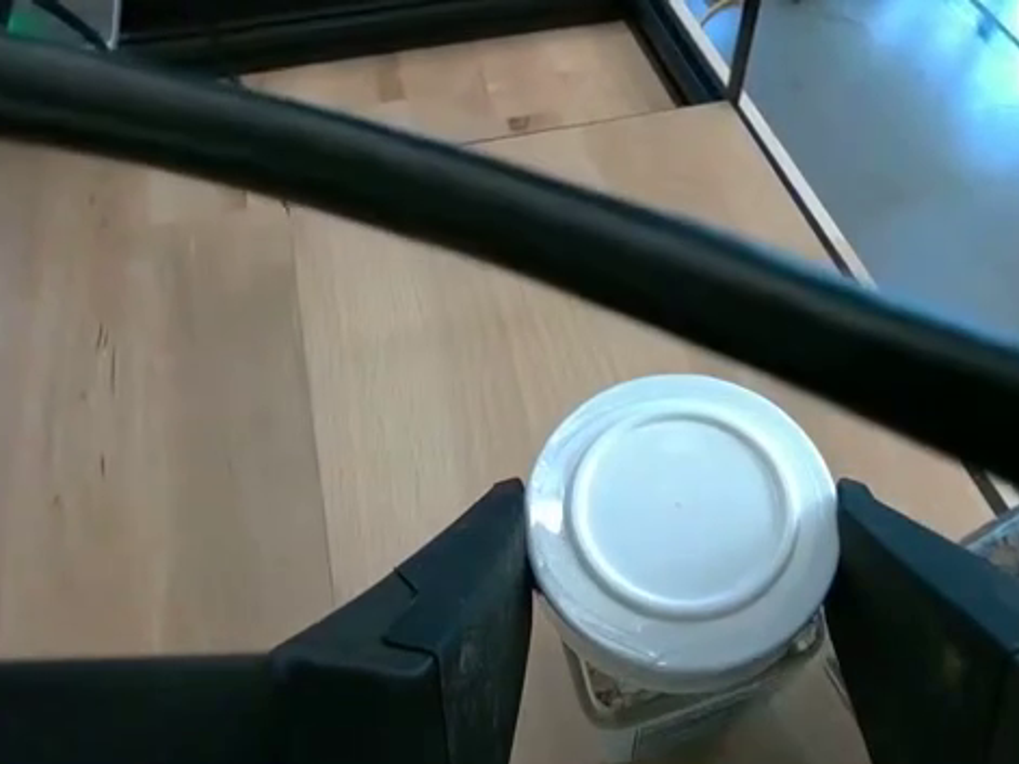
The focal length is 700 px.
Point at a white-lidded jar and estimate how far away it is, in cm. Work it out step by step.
Position in the image: (686, 520)
Edge pixels: (661, 374), (707, 696)
Size in pixels = √((707 − 661)² + (696 − 374)²) = 325 px
Real size ≈ 4.4 cm
Depth = focal length × real size / size in pixels = 700 × 4.4 / 325 = 9.5 cm
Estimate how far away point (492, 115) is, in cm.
37.5
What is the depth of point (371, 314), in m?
0.244
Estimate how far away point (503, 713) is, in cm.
8.0
